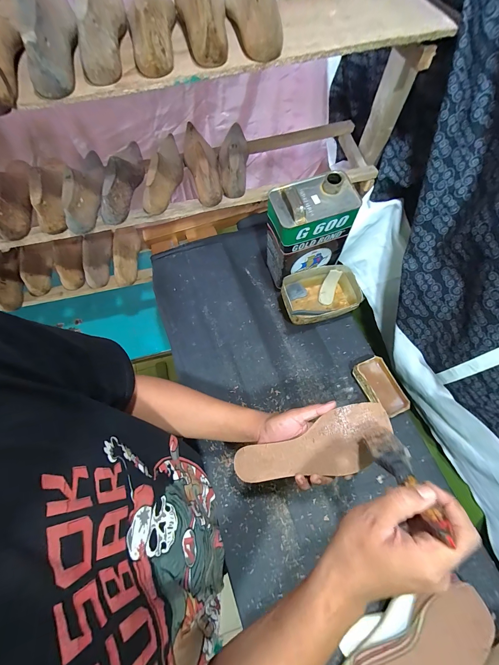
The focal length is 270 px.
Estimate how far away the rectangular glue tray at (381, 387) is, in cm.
61.3
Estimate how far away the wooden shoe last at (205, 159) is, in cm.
63.3
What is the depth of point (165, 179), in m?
0.59
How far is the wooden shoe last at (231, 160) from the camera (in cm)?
63.9
